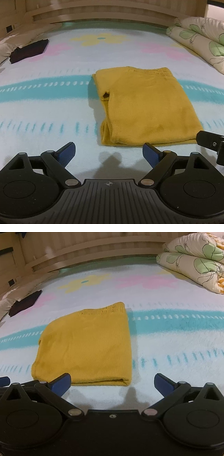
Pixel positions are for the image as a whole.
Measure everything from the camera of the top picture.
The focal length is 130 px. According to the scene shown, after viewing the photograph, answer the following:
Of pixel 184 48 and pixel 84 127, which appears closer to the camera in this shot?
pixel 84 127

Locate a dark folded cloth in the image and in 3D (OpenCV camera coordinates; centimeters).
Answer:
(28,50), at (-44.9, -33.7, 53.4)

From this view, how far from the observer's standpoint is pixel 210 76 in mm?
415

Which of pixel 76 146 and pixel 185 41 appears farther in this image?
pixel 185 41

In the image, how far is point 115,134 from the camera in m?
0.205

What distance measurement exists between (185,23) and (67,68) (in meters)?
0.852

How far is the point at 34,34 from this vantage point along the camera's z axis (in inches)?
25.93

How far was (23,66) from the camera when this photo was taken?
45.4 cm

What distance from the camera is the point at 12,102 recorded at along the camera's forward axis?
289mm

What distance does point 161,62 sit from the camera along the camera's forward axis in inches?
17.57

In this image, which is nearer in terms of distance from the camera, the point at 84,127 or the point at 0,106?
the point at 84,127

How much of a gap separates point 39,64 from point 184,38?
0.847 metres

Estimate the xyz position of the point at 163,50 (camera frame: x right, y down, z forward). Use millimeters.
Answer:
(255, -302, 544)

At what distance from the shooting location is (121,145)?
8.34 inches

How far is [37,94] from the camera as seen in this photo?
310 millimetres

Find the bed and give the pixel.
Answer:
[33, 120]

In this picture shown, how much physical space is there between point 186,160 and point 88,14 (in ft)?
4.237

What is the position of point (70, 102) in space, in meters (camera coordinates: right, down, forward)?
(-0.096, -0.023, 0.286)

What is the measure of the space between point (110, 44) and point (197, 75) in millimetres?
422
